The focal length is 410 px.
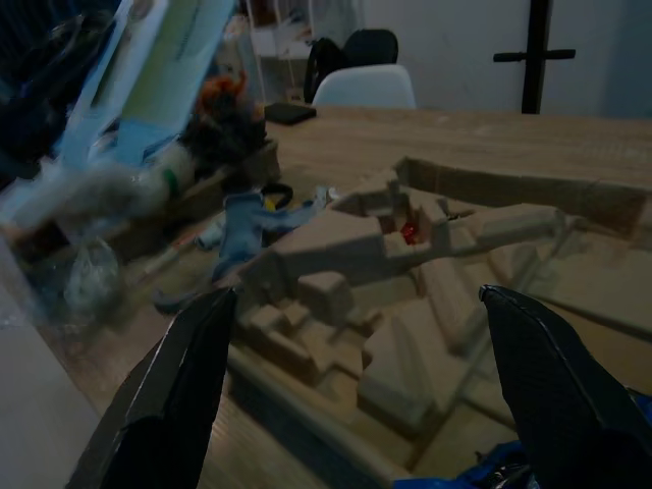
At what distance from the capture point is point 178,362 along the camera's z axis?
71 millimetres

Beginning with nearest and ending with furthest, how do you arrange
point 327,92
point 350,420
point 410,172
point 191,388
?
point 191,388, point 350,420, point 410,172, point 327,92

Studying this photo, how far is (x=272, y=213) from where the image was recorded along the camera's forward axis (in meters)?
0.44

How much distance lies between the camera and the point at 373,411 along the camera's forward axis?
216 millimetres

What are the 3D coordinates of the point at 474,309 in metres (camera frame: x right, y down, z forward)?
(0.088, 0.042, 0.247)

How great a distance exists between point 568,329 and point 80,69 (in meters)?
0.30

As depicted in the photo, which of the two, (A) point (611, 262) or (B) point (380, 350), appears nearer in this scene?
(B) point (380, 350)

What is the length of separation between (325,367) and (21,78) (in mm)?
266

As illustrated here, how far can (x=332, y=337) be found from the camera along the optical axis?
279mm

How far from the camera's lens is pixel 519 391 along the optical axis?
0.286ft

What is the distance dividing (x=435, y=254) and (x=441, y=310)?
7.4 cm

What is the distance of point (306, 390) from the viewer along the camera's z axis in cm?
25.1

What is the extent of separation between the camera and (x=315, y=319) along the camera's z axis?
29.3 centimetres

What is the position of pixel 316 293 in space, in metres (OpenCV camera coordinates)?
(-0.008, 0.039, 0.290)

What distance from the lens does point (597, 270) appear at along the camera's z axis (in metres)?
0.29

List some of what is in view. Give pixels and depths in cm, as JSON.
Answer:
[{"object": "tray", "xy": [408, 336], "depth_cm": 24.2}]

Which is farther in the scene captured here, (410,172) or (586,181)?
(410,172)

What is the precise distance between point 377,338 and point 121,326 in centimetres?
24.5
